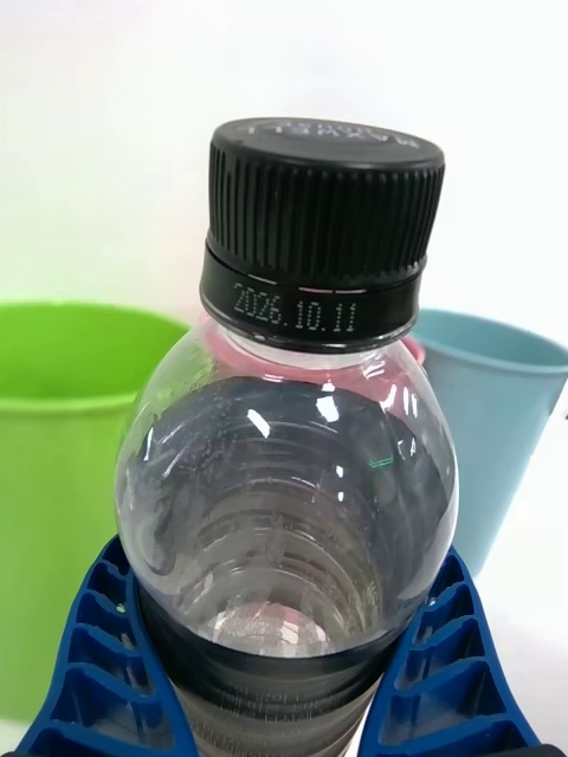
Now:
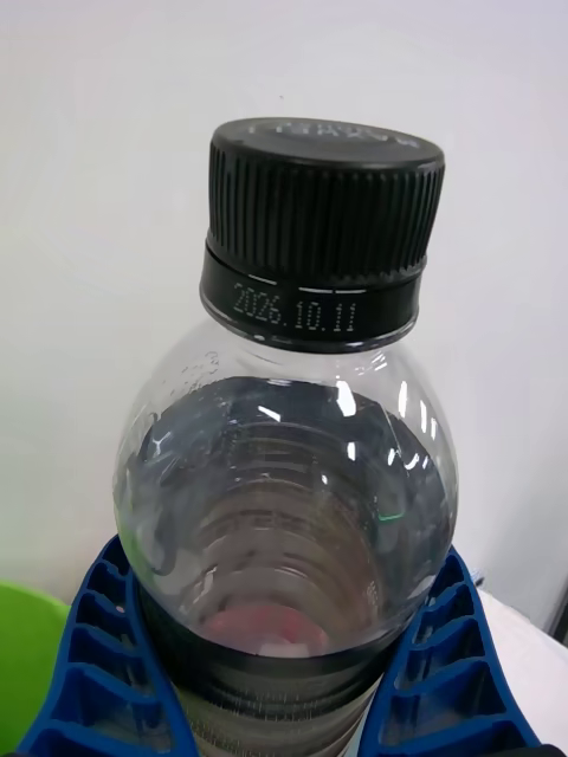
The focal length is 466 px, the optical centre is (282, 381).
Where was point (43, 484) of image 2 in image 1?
[147, 232]
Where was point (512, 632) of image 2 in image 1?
out of view
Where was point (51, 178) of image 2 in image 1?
out of view
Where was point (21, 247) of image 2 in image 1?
out of view
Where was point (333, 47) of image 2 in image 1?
out of view
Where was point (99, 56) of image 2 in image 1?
out of view
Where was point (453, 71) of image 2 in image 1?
out of view
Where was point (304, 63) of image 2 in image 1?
out of view
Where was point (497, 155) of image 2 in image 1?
out of view
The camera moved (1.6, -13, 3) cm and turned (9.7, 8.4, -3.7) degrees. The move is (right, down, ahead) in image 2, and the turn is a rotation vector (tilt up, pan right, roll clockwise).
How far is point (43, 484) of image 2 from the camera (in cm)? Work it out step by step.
In image 1: (147, 232)
Lens distortion: small
Without the rotation = (147, 232) rotated by (-9.7, -8.4, 3.7) degrees = (84, 299)
Disparity in y = 299 − 484 = -185 px
Pixels from centre = 299 − 381 = -82 px
Depth = (focal length × move down − pixels from centre × move ahead) / disparity = (466 × (-13) − (-82) × 3) / (-185) = (-6058 − (-246)) / (-185) = -5812 / (-185) = 31.4 cm
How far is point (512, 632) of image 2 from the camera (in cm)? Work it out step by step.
In image 1: out of view, so can't triangulate
Depth ≈ 76.7 cm
